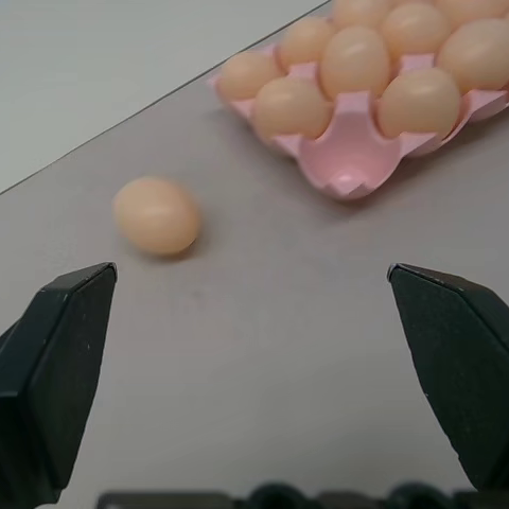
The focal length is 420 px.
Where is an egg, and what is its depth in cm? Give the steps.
Location: (483, 53)
Endpoints: (460, 28), (508, 80)
Size in pixels = √((508 − 460)² + (80 − 28)²) = 71 px
Physical size ≈ 3.7 cm
Depth = focal length × physical size / size in pixels = 420 × 3.7 / 71 = 21.9 cm
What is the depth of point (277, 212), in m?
0.226
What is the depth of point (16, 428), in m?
0.061
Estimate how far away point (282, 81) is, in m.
0.232
